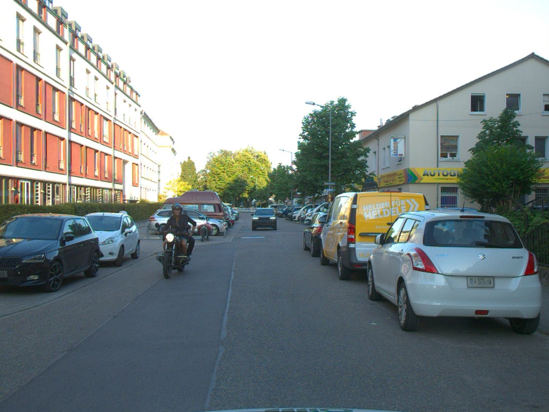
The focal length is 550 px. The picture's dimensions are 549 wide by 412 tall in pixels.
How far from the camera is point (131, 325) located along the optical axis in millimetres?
7405

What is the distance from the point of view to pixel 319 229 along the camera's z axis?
1772cm

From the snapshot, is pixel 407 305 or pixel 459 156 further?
pixel 459 156

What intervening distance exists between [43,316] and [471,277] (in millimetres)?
6334

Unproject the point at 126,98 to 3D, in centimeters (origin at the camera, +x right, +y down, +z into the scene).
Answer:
(-1760, -1217, 6614)

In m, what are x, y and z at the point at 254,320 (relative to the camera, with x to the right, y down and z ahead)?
(-0.27, 1.47, 7.48)

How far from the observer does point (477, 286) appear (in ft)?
21.5

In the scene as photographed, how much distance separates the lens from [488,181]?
12.4m

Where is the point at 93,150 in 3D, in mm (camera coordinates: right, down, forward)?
(-17265, -5012, 52964)

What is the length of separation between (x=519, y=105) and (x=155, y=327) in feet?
128

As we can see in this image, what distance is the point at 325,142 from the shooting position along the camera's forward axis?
136 ft

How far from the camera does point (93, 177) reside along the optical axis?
52.9 meters

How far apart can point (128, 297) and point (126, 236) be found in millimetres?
6851

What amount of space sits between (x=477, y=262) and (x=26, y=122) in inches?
1448

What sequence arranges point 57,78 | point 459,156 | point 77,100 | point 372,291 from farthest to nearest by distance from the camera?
1. point 77,100
2. point 57,78
3. point 459,156
4. point 372,291

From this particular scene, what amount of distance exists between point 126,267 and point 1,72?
77.3 ft

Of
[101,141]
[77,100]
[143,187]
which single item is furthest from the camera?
[143,187]

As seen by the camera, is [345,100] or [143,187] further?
[143,187]

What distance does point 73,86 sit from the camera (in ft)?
156

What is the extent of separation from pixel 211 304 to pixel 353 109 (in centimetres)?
3607

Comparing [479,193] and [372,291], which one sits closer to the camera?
[372,291]

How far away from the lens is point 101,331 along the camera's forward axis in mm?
7159

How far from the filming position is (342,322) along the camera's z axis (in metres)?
7.40
